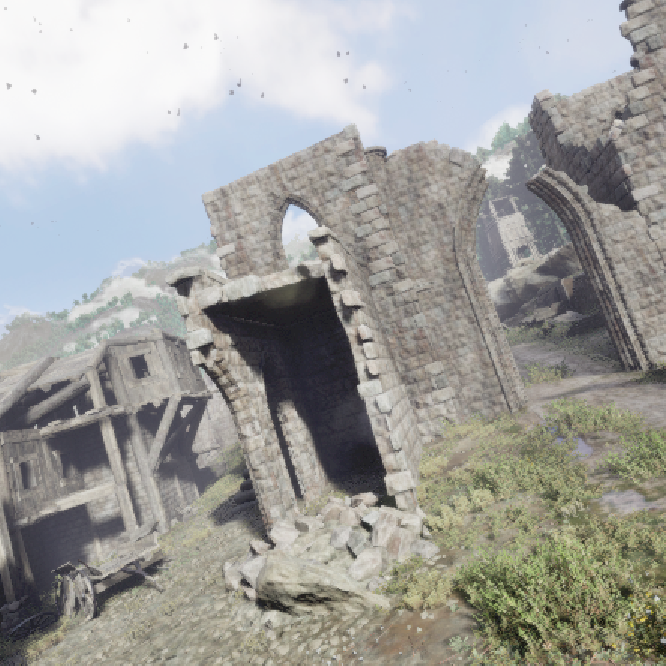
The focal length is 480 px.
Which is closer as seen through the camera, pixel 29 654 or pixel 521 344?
pixel 29 654

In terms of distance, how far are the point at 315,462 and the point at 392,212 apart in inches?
335

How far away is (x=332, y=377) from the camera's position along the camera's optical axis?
1601 cm

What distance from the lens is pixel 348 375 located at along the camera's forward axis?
52.1ft

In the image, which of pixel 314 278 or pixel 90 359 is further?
pixel 90 359

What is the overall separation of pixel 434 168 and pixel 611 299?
6853 millimetres

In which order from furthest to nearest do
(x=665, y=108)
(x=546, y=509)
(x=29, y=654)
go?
(x=665, y=108)
(x=29, y=654)
(x=546, y=509)

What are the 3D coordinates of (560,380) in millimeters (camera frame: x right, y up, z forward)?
(7827, -1631, 16646)

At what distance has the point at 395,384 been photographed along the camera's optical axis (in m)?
13.5

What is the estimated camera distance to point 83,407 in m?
26.8

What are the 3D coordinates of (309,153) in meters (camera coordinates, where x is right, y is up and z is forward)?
(-0.81, 6.17, 16.62)

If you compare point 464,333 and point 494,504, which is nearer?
point 494,504

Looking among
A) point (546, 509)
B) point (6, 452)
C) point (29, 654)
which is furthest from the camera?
point (6, 452)

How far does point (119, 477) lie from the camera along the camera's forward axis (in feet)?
57.1

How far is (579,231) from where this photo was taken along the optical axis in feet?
49.5

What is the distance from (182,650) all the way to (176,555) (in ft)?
22.6

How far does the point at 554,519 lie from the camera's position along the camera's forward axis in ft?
25.7

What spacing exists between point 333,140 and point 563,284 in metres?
26.1

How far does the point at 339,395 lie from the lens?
52.2ft

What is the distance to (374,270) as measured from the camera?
51.8 ft

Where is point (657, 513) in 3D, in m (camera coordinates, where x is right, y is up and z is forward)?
(4.56, -2.54, 6.78)

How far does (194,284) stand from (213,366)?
6.50 ft

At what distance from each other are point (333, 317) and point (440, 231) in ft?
14.7
